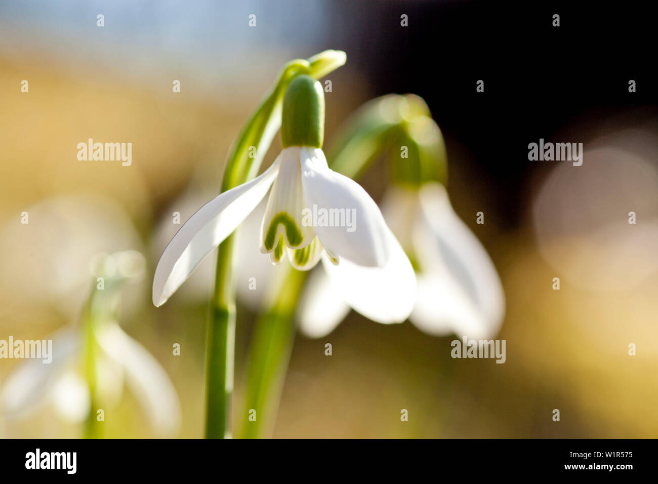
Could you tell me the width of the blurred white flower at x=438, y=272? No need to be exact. 3 centimetres
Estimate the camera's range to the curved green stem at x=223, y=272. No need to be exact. 8 centimetres
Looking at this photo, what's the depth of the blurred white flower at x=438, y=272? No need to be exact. 11 centimetres
